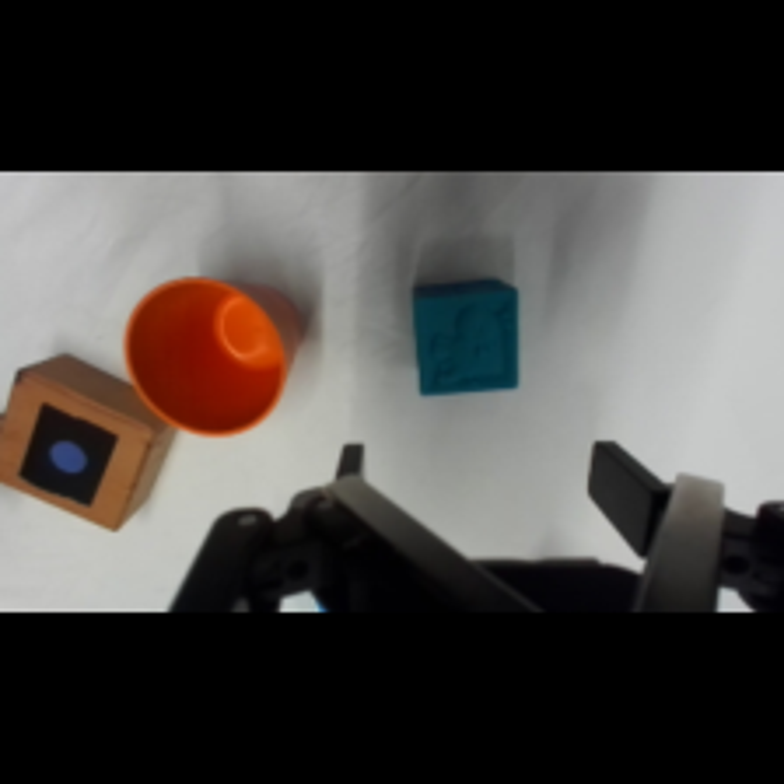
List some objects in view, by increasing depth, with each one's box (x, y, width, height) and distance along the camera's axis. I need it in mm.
teal cube block: [413, 280, 105, 116], 229 mm
wooden block: [0, 357, 175, 175], 268 mm
orange cup: [126, 276, 175, 162], 268 mm

